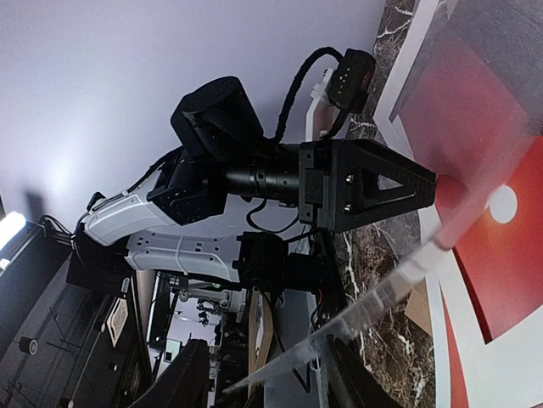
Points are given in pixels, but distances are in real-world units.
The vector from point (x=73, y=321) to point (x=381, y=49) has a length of 408.0 centimeters.
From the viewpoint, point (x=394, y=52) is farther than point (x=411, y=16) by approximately 4.9 centimeters.
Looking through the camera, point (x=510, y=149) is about 14.9 centimeters away.
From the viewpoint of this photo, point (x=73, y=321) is 297.8 centimeters away.
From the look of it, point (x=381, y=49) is 40.0 centimeters from the camera.
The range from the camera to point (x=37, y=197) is 66.1 centimeters.
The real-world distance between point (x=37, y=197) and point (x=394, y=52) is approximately 91.4 centimeters.
